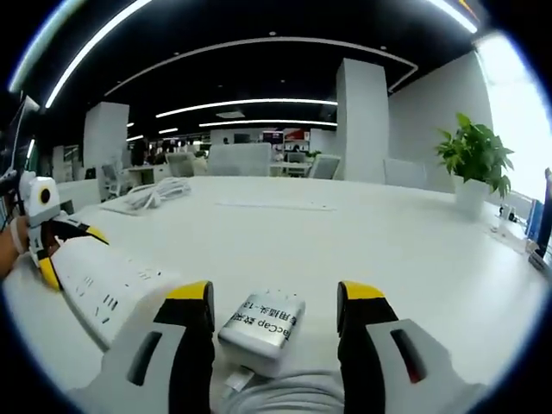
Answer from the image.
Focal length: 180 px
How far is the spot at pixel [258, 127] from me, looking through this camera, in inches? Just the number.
199.8
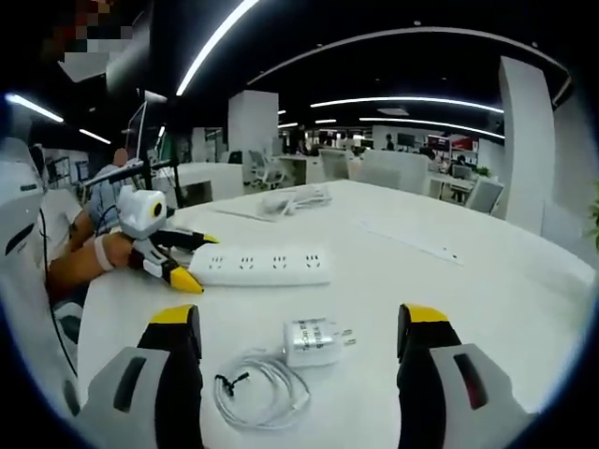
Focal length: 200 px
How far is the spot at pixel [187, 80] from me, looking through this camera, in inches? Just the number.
116.2
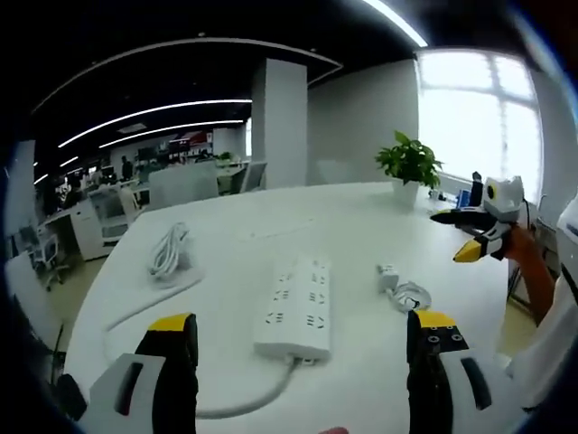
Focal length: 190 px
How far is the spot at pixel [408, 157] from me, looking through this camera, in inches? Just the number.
31.1
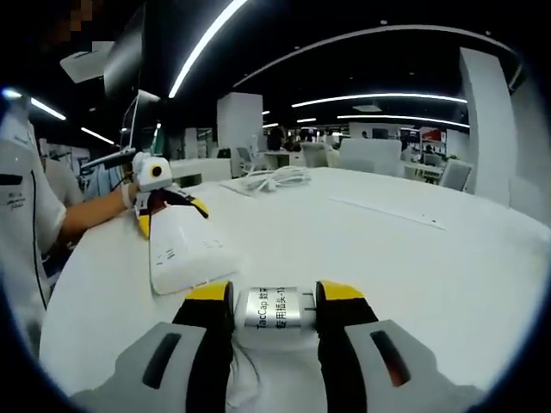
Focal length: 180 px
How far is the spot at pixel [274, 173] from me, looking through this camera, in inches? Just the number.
21.3
